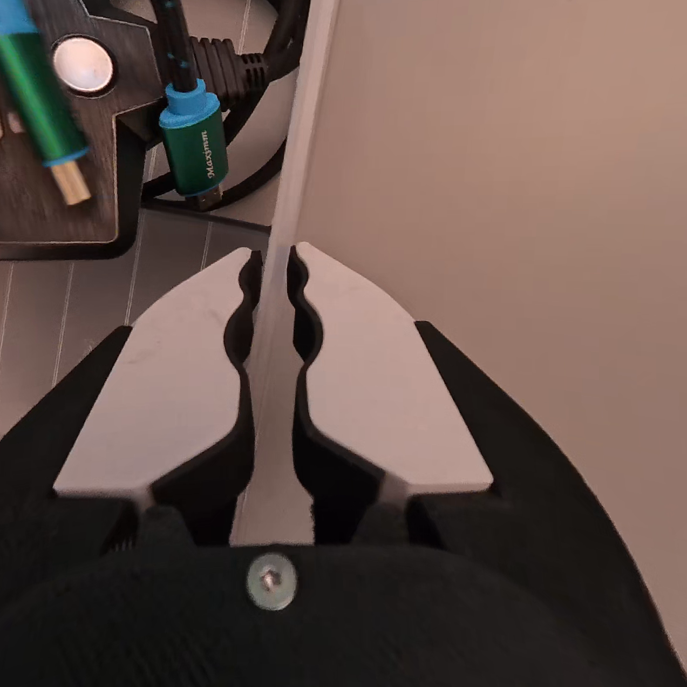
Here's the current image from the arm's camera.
Query: Pick the nearer of the pale table located at 546,96 and the black HDMI switch located at 13,209. Reply in plain English.
Result: The black HDMI switch is the nearer one.
Query: Pick the nearer of the point at 466,500 and the point at 219,235. Reply in plain English.
Result: The point at 466,500 is the nearer one.
Query: Pick the nearer of the point at 602,365 and the point at 373,483. Reply in plain English.
Result: The point at 373,483 is the nearer one.
Query: Pick the nearer of the point at 477,543 and the point at 235,351. Reply in plain English.
Result: The point at 477,543 is the nearer one.
